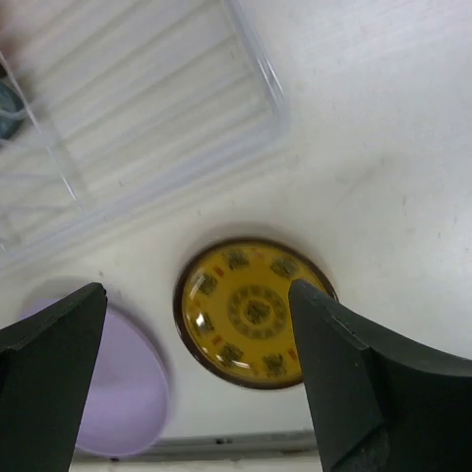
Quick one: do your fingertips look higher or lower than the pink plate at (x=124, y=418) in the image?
Higher.
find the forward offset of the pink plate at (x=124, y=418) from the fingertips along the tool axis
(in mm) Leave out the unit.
44
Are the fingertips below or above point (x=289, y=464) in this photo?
Above.
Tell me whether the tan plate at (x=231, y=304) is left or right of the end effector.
right
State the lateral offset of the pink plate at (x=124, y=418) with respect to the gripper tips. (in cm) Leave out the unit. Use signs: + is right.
-9.1
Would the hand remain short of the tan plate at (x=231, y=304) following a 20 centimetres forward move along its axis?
No.
